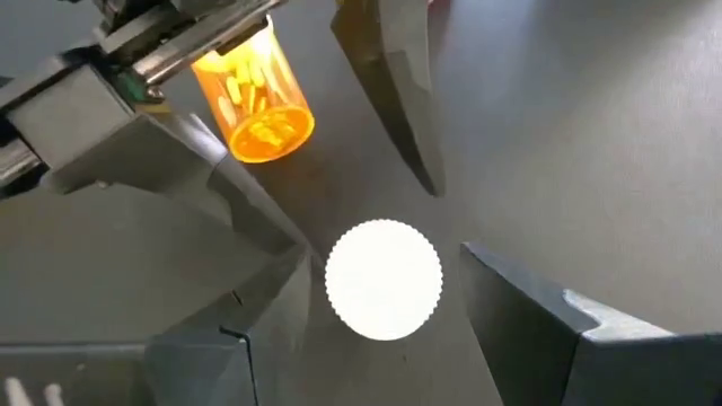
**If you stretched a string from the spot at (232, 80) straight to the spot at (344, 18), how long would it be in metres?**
0.067

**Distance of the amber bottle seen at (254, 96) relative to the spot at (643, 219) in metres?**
0.178

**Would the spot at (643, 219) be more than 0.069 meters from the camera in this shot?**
yes

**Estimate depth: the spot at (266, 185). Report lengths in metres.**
0.177

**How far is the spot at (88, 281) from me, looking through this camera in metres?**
0.166

